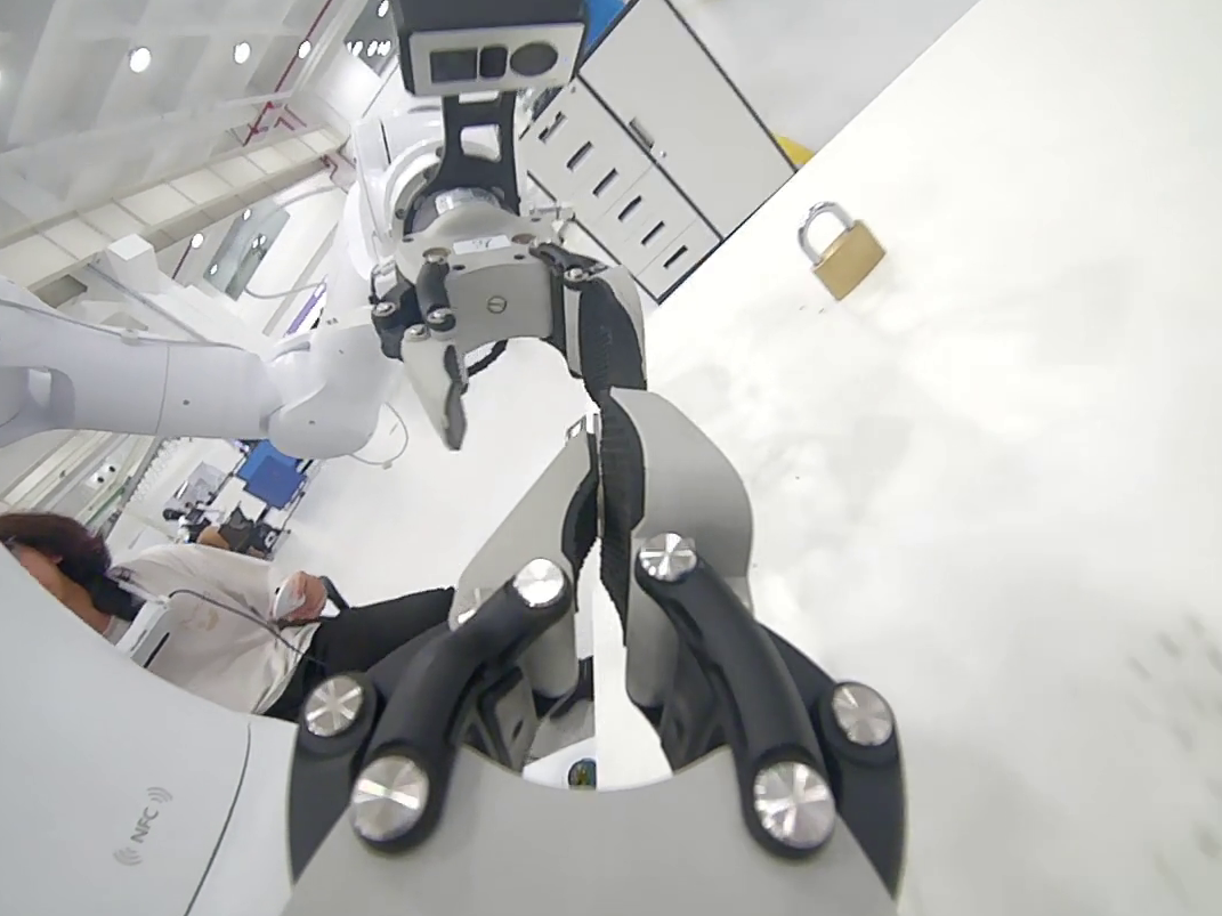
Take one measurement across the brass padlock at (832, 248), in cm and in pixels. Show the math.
Real size ~ 4.1 cm
Edge pixels: (813, 268), (859, 222)
Size in the image = sqrt((859 - 813)**2 + (268 - 222)**2) = 65 px
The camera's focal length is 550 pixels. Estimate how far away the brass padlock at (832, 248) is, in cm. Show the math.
Distance = focal length * real size / size in the image = 550 * 4.1 / 65 = 34.7 cm
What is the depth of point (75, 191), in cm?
400.8
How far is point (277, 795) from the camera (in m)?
0.330
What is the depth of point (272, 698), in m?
1.092
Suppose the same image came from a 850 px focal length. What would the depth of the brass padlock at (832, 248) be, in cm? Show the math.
Distance = focal length * real size / size in the image = 850 * 4.1 / 65 = 53.6 cm
